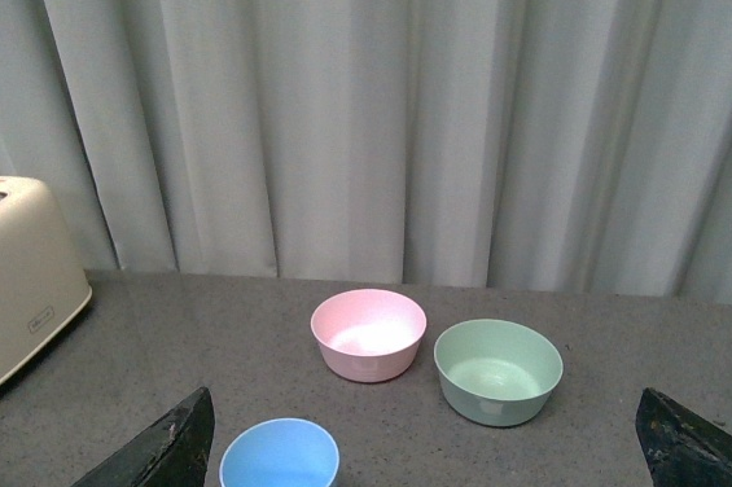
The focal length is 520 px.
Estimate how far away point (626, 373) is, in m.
0.531
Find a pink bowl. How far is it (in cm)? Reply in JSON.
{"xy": [367, 330], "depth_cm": 58.6}
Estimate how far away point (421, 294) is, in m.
0.672
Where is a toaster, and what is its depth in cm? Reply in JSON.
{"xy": [22, 280], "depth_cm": 52.0}
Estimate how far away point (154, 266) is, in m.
0.716
